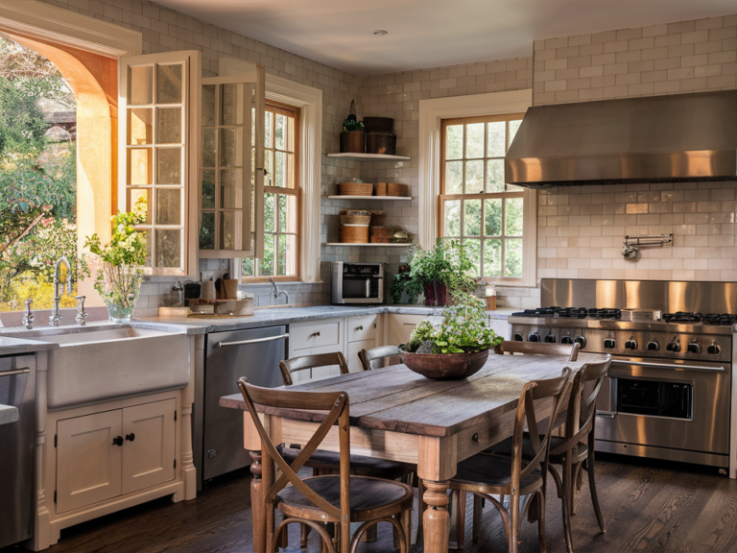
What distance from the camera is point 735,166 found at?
16.2ft

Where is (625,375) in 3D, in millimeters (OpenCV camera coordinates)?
(1681, 652, 5164)

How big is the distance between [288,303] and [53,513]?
9.54 ft

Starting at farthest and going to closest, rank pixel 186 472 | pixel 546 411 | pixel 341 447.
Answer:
pixel 186 472 → pixel 546 411 → pixel 341 447

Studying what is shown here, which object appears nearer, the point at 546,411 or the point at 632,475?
the point at 546,411

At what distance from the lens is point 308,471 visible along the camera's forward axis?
15.7ft

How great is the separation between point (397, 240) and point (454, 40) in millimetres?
1731

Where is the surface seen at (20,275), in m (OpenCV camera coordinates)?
(-3.94, -0.02, 8.54)

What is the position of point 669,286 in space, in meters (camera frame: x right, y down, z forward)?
(2.14, 0.07, 5.64)

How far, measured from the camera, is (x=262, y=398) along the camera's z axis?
2.59m

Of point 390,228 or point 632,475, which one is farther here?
point 390,228

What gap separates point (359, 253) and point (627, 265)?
7.80 ft

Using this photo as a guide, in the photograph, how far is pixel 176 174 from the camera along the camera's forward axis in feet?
15.3

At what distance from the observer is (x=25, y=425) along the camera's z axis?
3.35m

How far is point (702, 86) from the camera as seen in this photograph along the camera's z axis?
5464 millimetres

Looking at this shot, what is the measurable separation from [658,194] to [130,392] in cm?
396

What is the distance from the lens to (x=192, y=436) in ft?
14.1

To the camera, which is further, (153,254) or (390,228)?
(390,228)

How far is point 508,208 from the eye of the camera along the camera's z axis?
6485 millimetres

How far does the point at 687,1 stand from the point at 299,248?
3296mm

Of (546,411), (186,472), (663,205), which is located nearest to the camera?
(546,411)

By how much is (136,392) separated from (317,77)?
3.50 meters

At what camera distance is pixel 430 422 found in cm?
246
